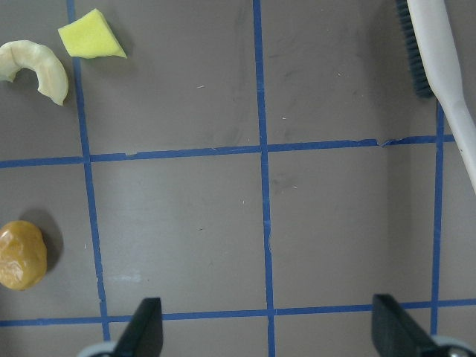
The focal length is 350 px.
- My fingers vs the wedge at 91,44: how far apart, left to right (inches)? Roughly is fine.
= left by 8
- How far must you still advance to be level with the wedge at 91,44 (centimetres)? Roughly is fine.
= 30
